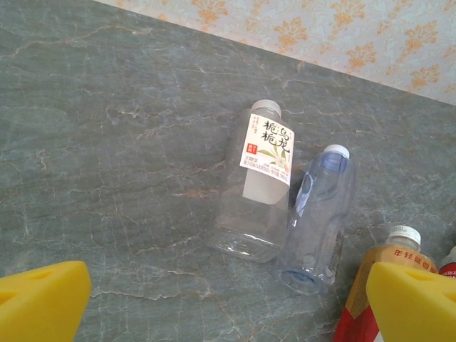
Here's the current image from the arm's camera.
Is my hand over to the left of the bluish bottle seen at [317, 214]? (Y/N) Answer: Y.
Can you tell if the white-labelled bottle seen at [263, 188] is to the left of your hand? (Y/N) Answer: N.
